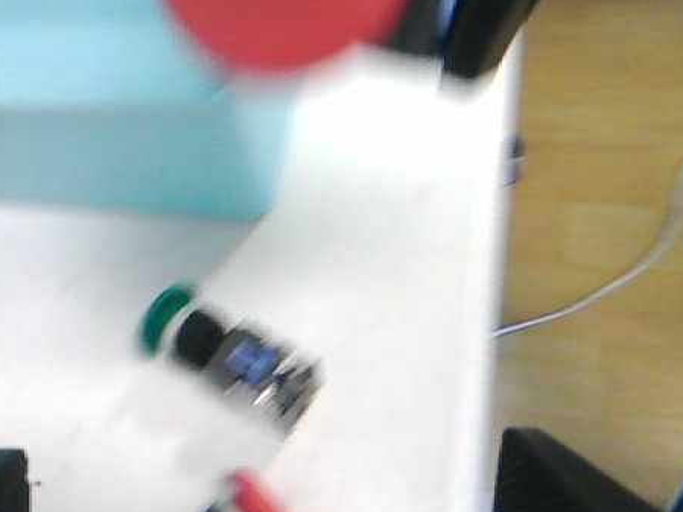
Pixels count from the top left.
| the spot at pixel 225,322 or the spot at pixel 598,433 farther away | The spot at pixel 598,433. |
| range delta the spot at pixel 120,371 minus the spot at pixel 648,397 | -70 centimetres. |
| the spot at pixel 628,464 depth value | 101 centimetres. |
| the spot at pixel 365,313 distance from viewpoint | 35 centimetres. |
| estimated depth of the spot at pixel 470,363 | 33 centimetres. |
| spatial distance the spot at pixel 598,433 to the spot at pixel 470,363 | 79 centimetres. |
